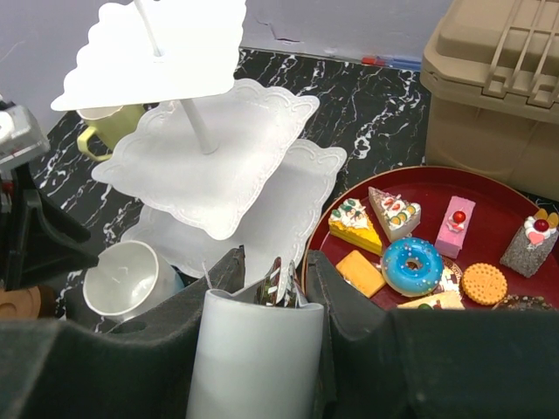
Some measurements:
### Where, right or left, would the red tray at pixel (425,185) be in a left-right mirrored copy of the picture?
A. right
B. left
B

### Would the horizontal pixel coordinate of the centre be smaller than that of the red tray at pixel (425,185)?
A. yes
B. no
A

